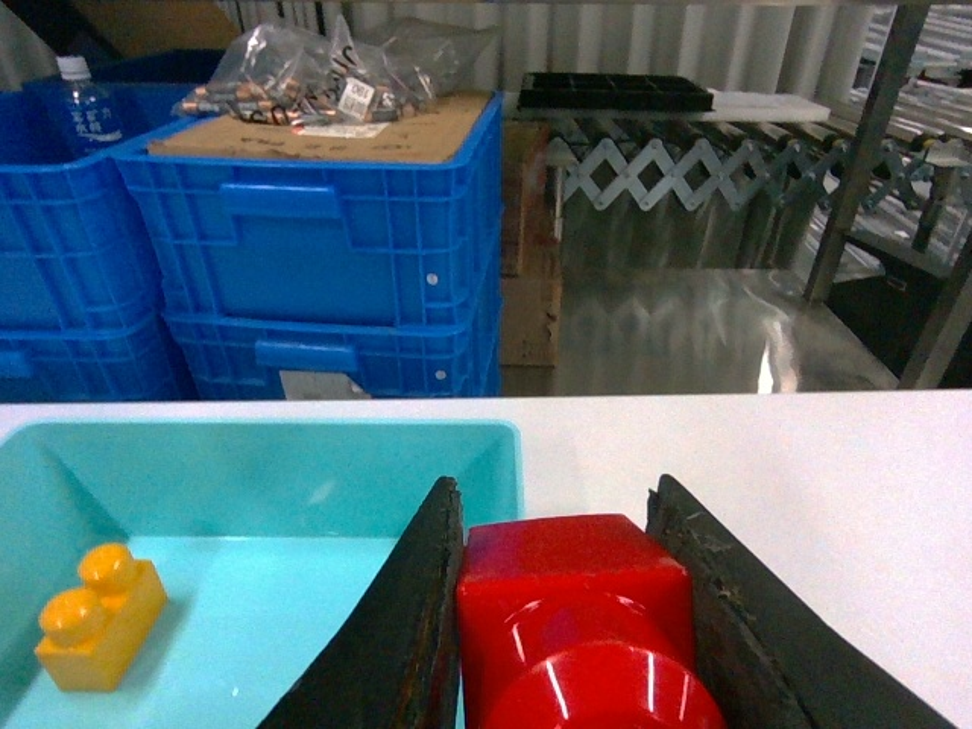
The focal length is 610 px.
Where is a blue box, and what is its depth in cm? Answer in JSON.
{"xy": [372, 243], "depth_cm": 55.6}
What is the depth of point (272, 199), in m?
0.525
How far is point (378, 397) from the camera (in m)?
0.647
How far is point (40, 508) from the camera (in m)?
0.381
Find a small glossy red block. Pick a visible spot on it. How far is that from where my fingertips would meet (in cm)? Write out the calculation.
Where the fingertips would meet: pixel (548, 518), depth ≈ 10.1 cm
Small glossy red block: pixel (574, 603), depth ≈ 7.7 cm
Forward = object depth - fingertip depth = 7.7 - 10.1 = -2.4 cm
Right of the fingertips ≈ 0.1 cm
Down from the fingertips ≈ 0.5 cm
Distance = sqrt(forward^2 + right^2 + down^2) = sqrt((-2.4)^2 + 0.1^2 + 0.5^2) = 2.5 cm
